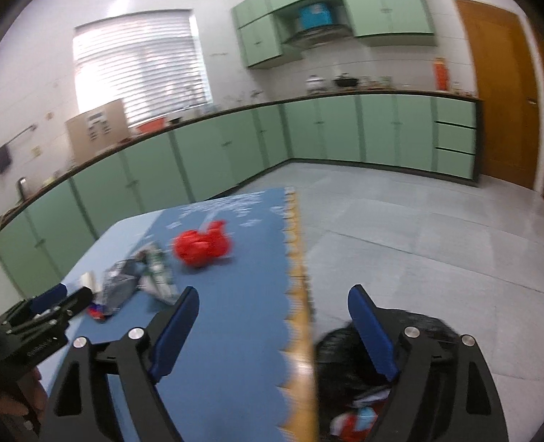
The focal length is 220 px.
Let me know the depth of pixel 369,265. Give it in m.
~0.931m
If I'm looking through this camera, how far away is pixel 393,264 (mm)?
~893mm
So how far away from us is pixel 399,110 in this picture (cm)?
~152.7cm
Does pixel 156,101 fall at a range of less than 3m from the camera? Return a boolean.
true
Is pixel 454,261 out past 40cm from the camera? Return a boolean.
true
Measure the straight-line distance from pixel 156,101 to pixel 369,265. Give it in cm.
~237.0cm
